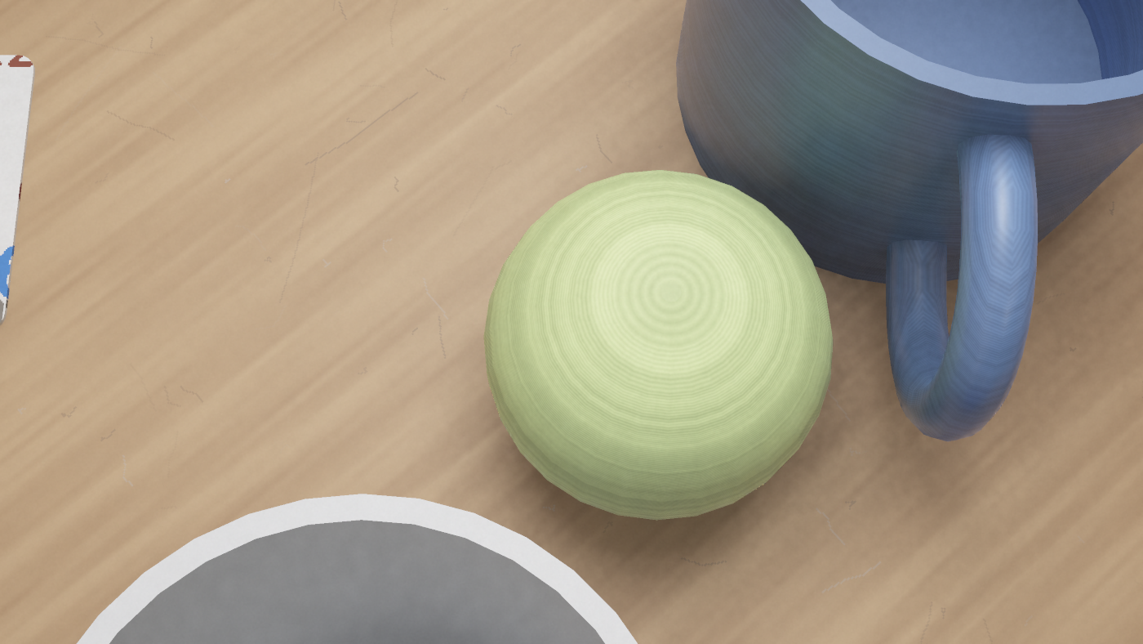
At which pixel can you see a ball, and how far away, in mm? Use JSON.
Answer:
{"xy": [658, 344], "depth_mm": 188}

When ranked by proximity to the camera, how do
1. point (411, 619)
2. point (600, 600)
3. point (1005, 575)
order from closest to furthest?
point (600, 600) < point (411, 619) < point (1005, 575)

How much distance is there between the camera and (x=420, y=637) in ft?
0.701

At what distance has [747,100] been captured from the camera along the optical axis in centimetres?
21.4

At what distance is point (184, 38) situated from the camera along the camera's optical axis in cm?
26.0

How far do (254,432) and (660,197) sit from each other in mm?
88

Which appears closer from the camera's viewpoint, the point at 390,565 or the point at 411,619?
the point at 390,565

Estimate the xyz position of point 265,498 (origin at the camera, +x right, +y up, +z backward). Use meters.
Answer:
(-0.053, -0.031, -0.235)

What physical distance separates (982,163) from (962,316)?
2.1cm

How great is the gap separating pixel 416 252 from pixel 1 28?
92mm

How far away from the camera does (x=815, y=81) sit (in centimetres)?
19.1

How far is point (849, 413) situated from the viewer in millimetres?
240

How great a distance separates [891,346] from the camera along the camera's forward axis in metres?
0.222

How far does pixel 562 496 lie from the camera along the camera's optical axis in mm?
236

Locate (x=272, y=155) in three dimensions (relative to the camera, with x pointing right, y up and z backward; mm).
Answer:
(-56, 31, -253)

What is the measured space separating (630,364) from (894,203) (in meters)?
0.054

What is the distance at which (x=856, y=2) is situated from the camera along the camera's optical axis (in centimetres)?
25.8

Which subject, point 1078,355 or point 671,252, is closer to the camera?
point 671,252
